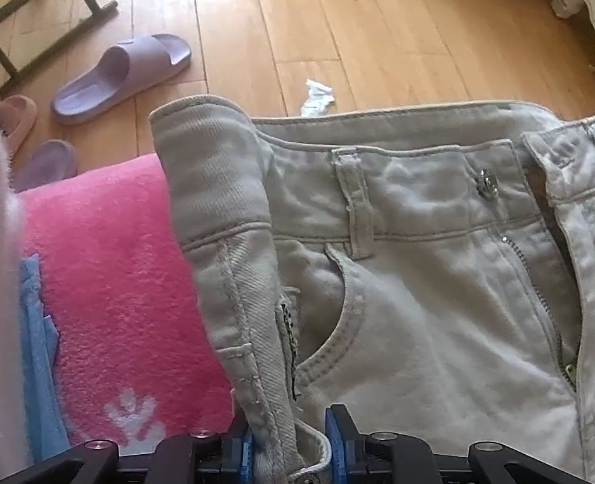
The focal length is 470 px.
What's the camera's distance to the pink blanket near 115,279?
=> Roughly 181 millimeters
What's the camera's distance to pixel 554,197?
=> Roughly 213 millimeters
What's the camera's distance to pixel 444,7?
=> Roughly 955 millimeters
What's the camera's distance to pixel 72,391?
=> Roughly 164 millimeters
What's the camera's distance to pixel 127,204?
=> Roughly 199 millimeters
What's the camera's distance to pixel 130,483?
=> Roughly 82 millimeters
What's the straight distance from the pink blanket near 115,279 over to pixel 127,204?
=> Roughly 36 millimeters
